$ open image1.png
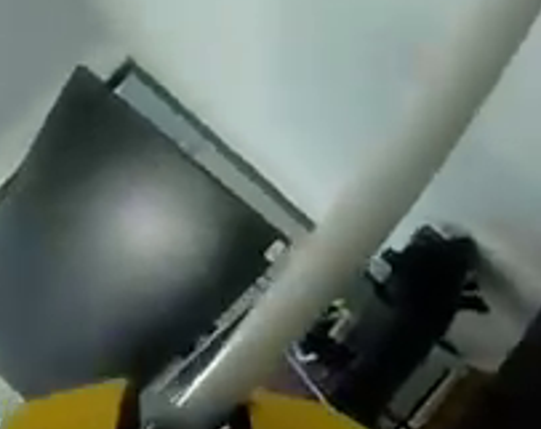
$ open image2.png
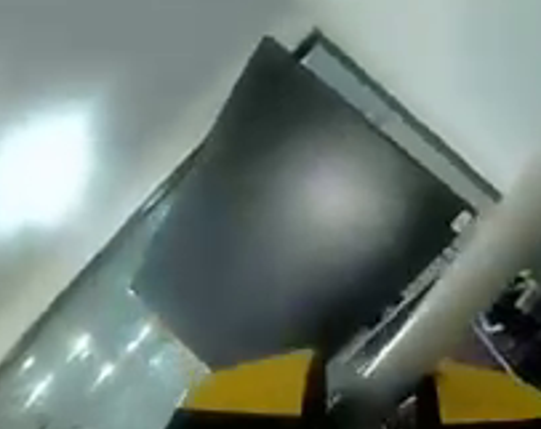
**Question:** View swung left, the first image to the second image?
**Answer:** Yes

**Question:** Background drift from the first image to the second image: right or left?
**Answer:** Right

